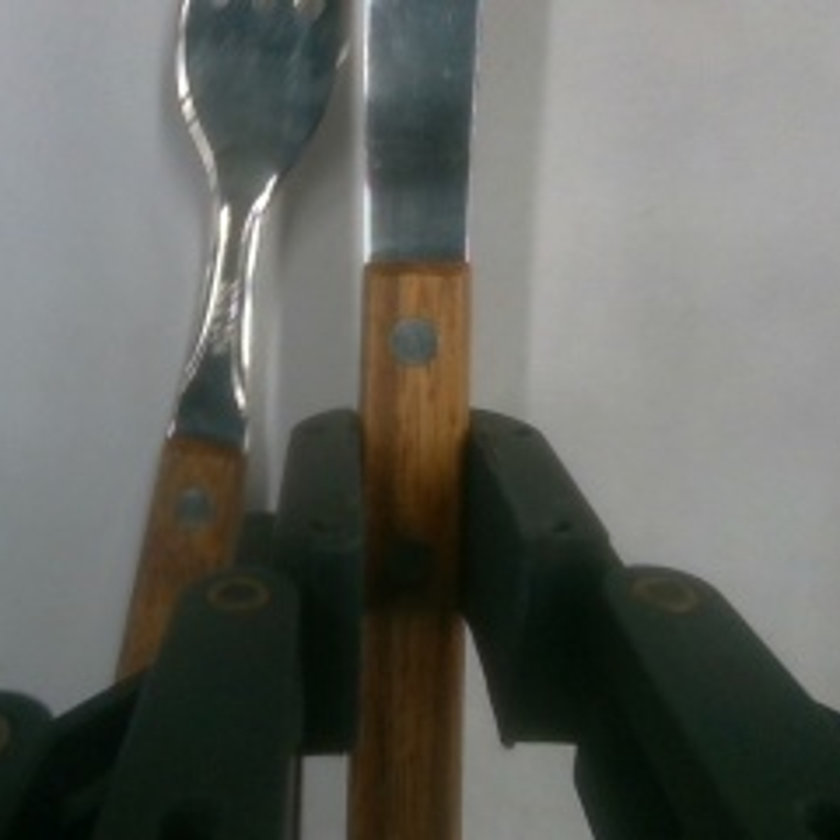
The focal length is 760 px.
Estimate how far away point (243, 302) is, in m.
0.13
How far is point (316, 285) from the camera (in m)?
0.13
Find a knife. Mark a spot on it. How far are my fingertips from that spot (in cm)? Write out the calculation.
Where the fingertips would meet: at (401, 478), depth ≈ 11.2 cm
Knife: at (414, 404), depth ≈ 9.0 cm
Ahead = object depth − fingertip depth = 9.0 − 11.2 = -2.2 cm
Right of the fingertips ≈ 0.0 cm
Down from the fingertips ≈ -1.0 cm
Distance = √(ahead² + right² + down²) = √((-2.2)² + 0.0² + (-1.0)²) = 2.4 cm
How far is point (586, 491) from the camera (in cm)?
13.3
